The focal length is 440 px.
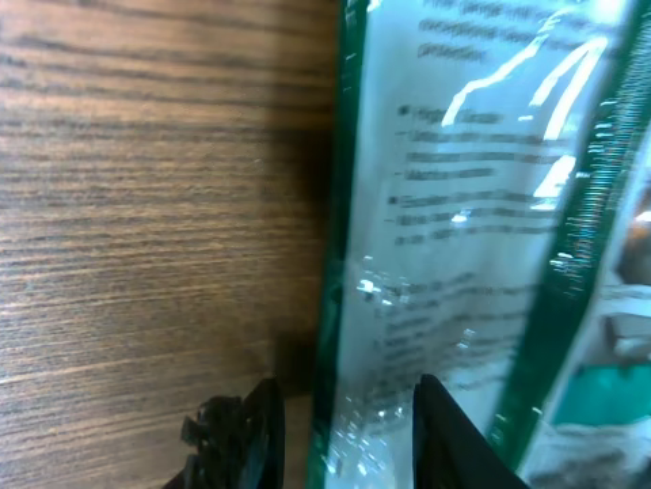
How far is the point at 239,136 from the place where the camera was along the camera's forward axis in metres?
0.077

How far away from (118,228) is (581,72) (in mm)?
98

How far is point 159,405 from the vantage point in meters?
0.093

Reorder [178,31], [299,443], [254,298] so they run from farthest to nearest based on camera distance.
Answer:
[299,443]
[254,298]
[178,31]

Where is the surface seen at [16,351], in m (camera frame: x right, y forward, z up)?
(-0.053, 0.079, -0.019)

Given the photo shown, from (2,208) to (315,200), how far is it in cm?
5.0

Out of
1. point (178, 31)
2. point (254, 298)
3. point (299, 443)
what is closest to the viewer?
point (178, 31)

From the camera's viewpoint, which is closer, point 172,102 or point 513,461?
point 172,102

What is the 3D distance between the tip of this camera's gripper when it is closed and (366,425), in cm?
1.5

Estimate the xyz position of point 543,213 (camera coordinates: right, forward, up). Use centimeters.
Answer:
(5.3, 10.4, 0.7)

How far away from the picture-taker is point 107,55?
0.067m

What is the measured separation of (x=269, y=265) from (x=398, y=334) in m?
0.034

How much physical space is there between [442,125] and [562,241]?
0.161ft

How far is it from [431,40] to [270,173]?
0.123ft

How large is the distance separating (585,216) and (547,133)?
27 millimetres

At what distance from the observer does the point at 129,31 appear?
0.217 feet

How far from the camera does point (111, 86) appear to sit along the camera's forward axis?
6.8 centimetres

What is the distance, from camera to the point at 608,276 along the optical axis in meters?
0.113

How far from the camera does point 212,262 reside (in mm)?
85

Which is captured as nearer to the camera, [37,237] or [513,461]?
[37,237]

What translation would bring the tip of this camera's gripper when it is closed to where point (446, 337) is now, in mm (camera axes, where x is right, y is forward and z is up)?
(25, 11, 11)

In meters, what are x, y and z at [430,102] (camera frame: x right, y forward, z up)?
(0.020, 0.082, 0.027)

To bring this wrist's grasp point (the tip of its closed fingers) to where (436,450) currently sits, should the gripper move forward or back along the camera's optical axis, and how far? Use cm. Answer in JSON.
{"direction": "back", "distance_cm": 2.0}

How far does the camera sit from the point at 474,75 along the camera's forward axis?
83 millimetres

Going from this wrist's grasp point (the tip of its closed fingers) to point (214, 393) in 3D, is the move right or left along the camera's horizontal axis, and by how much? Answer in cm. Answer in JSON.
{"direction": "left", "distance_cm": 2.9}

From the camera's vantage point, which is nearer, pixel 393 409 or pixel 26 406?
pixel 26 406

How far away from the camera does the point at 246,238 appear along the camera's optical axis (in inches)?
3.35
